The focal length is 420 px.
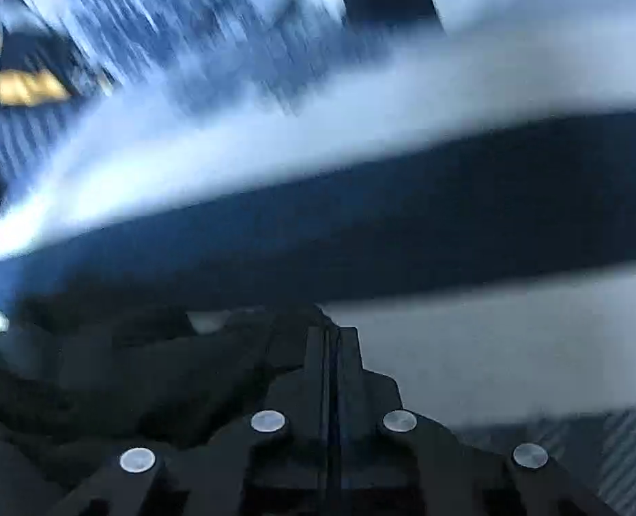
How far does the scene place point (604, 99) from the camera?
0.592 feet

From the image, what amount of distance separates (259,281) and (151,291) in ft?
0.324

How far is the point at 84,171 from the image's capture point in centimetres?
46.1

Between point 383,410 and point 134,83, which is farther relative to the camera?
point 134,83

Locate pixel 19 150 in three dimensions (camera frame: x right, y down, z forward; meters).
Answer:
(-0.533, -0.180, 0.587)

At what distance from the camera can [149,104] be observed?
44.3cm

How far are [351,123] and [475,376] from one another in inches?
7.00

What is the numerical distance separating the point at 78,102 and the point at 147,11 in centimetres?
28.1

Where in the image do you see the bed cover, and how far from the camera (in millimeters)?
(524, 198), 186 millimeters

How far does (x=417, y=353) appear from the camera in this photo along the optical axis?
0.182m

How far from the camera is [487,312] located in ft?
0.570

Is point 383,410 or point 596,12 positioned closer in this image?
point 383,410

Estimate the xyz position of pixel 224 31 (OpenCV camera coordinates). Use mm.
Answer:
(-102, -239, 390)

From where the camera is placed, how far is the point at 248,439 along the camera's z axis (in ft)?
0.260

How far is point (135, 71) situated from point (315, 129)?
364mm

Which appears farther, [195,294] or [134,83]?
[134,83]

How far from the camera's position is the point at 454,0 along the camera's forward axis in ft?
0.837

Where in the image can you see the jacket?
(80, 380)

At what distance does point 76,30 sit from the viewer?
0.458 m
